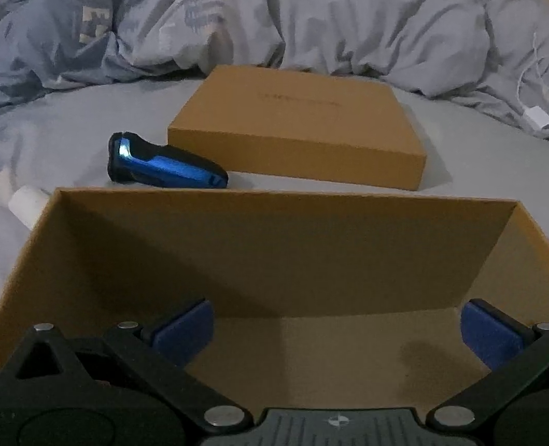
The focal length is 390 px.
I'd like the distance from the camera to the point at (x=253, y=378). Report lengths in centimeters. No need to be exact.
24 centimeters
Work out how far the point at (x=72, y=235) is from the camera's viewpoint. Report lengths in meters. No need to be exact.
0.21 meters
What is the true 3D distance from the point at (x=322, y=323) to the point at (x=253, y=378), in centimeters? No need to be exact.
7 centimeters
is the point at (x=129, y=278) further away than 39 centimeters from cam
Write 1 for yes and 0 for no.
0
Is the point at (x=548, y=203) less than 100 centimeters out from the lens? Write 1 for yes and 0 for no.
1
